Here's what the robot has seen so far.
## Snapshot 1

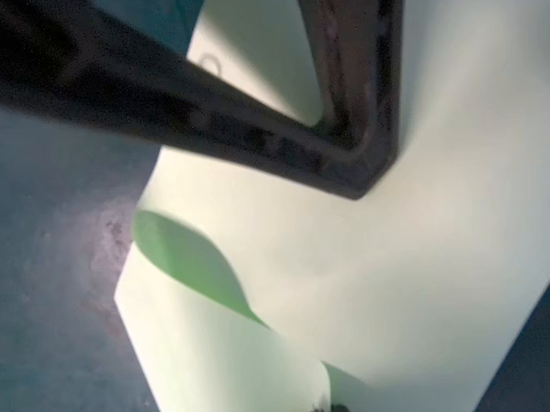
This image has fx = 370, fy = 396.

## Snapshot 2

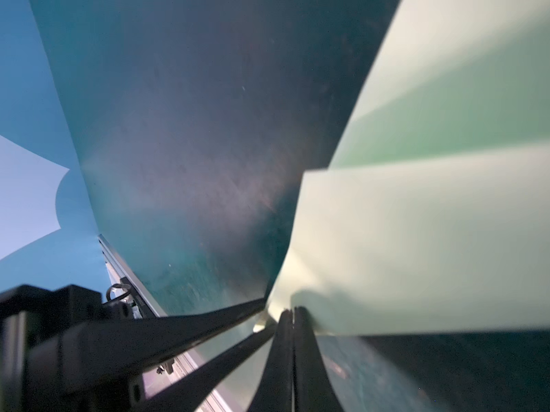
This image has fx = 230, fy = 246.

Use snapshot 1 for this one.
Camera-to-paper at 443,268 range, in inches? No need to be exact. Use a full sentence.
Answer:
The depth at the paper at 443,268 is 3 in.
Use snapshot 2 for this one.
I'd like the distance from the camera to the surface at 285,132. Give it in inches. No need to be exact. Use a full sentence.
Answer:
The surface at 285,132 is at a depth of 4 in.
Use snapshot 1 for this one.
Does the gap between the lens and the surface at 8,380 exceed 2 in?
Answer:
yep
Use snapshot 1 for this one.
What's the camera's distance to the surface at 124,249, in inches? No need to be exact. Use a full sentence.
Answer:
Along the camera's viewing axis, the surface at 124,249 is 4 in out.
